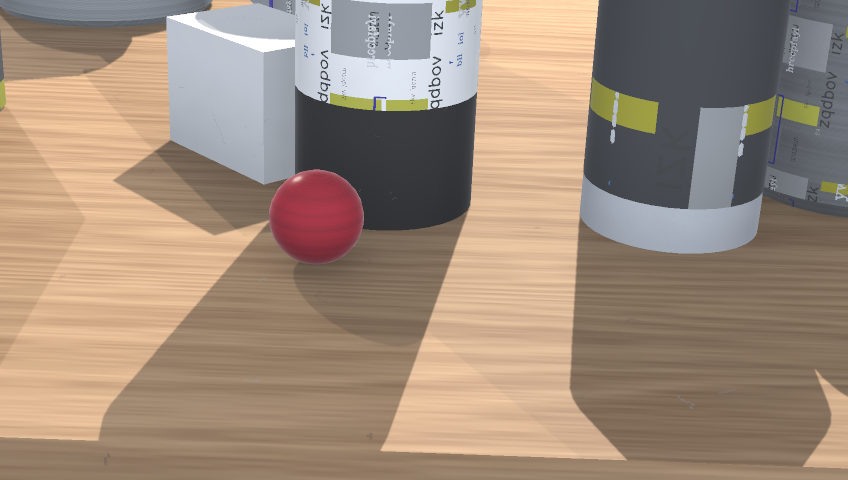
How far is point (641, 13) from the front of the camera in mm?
405

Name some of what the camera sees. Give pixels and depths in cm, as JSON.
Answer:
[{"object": "ball", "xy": [316, 217], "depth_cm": 39.0}]

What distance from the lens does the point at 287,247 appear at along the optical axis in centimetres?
39.7

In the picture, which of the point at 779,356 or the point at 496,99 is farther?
the point at 496,99

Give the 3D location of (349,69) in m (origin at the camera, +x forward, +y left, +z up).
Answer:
(0.415, 0.023, 0.052)

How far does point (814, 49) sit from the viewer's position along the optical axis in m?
0.442

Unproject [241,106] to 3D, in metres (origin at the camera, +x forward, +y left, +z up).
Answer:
(0.467, 0.063, 0.046)

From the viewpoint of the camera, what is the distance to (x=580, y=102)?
0.575 metres

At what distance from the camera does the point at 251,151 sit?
1.538 feet

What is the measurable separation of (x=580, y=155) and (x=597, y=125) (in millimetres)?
80

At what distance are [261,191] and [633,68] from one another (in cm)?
13.4

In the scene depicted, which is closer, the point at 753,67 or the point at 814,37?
the point at 753,67

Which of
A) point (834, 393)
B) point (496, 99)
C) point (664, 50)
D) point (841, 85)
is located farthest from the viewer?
point (496, 99)

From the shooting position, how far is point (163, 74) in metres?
0.588

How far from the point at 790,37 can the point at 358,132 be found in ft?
0.484

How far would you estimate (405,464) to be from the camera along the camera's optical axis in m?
0.310

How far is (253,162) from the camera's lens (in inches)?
18.49

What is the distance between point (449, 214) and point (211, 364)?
0.122 m
